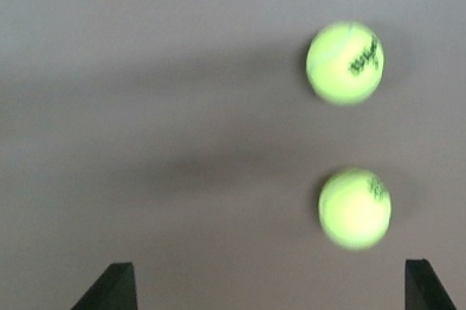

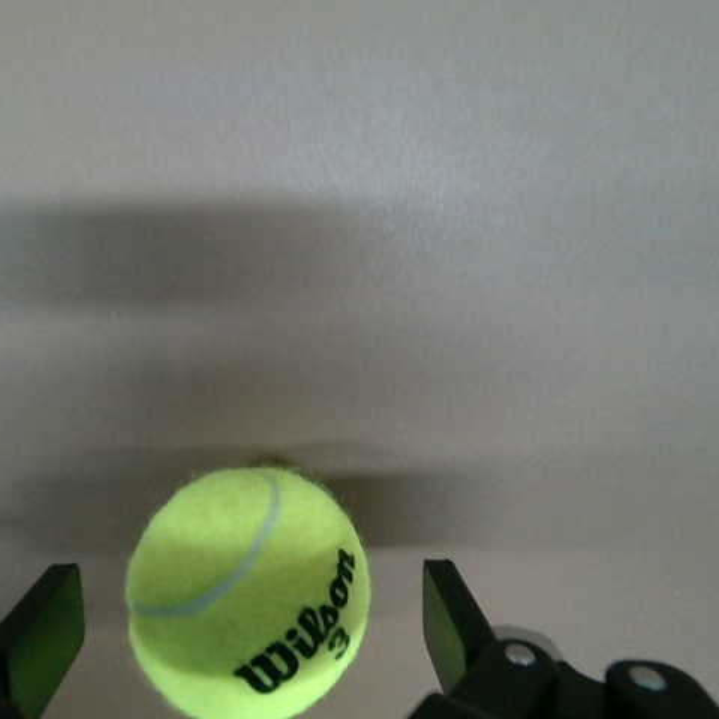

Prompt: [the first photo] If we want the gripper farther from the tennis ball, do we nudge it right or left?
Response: left

